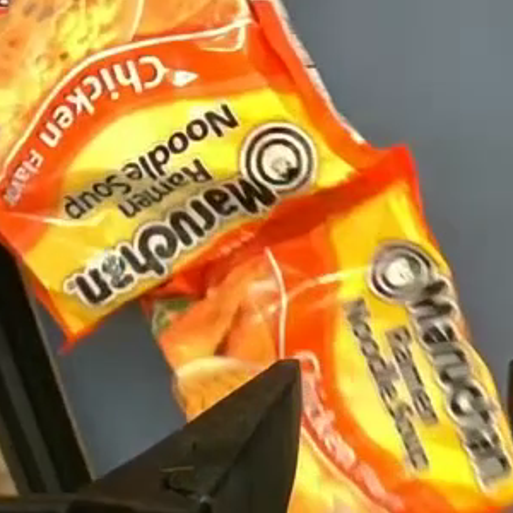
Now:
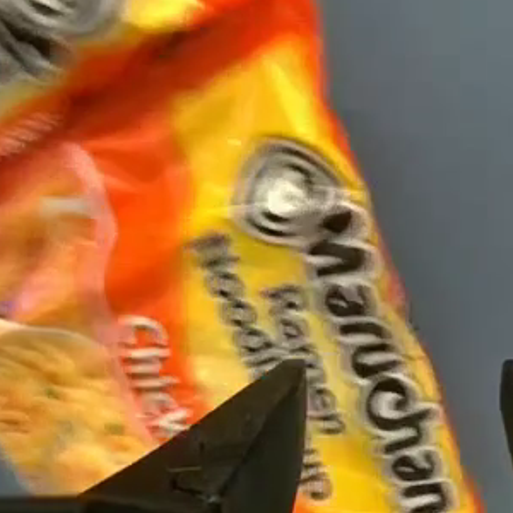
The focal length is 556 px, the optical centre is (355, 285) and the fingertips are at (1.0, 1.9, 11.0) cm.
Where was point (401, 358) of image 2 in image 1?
[473, 372]
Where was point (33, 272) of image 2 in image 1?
[240, 328]
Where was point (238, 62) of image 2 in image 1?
[369, 198]
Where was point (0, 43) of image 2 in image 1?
[237, 197]
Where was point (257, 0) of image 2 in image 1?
[379, 164]
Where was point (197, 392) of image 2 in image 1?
[341, 401]
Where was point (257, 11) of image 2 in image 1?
[379, 170]
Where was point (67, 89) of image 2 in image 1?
[268, 219]
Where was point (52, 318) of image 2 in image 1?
[251, 356]
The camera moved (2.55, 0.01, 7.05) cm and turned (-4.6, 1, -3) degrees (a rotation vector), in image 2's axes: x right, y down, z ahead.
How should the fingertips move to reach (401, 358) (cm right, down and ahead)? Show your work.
Same point in image 1: (473, 372)
Lens distortion: small
With the camera's turn undone = (473, 372) rotated by (4.6, -1, 3) degrees = (458, 332)
Shift in x = 458 − 401 = 57 px
Pixels from centre = 458 − 355 = 103 px
Depth = (focal length × move right − pixels from centre × move ahead) ÷ shift = (556 × 2.55 − 103 × 7.05) ÷ 57 = (1417.8 − 726.15) ÷ 57 = 691.65 ÷ 57 = 12.1 cm
Right of the camera = (x − centre x) × depth ÷ focal length = (401 − 355) × 12.1 ÷ 556 = 1.0 cm
Down from the camera = (y − centre y) × depth ÷ focal length = (358 − 285) × 12.1 ÷ 556 = 1.6 cm
Offset = (right, down, depth) − fingertips = (1.0, 1.6, 12.1) − (1.0, 1.9, 11.0) = (0.0, -0.3, 1.1) cm
Between the fingers? maybe
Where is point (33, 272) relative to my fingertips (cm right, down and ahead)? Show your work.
Same point in image 1: (240, 328)
Lens distortion: small
With the camera's turn undone = (240, 328) rotated by (4.6, -1, 3) degrees = (229, 277)
Shift in x = 229 − 33 = 196 px
Pixels from centre = 229 − 355 = -126 px
Depth = (focal length × move right − pixels from centre × move ahead) ÷ shift = (556 × 2.55 − (-126) × 7.05) ÷ 196 = (1417.8 − (-888.3)) ÷ 196 = 2306.1 ÷ 196 = 11.8 cm
Right of the camera = (x − centre x) × depth ÷ focal length = (33 − 355) × 11.8 ÷ 556 = -6.8 cm
Down from the camera = (y − centre y) × depth ÷ focal length = (272 − 285) × 11.8 ÷ 556 = -0.3 cm
Offset = (right, down, depth) − fingertips = (-6.8, -0.3, 11.8) − (1.0, 1.9, 11.0) = (-7.8, -2.2, 0.8) cm
Between the fingers? no
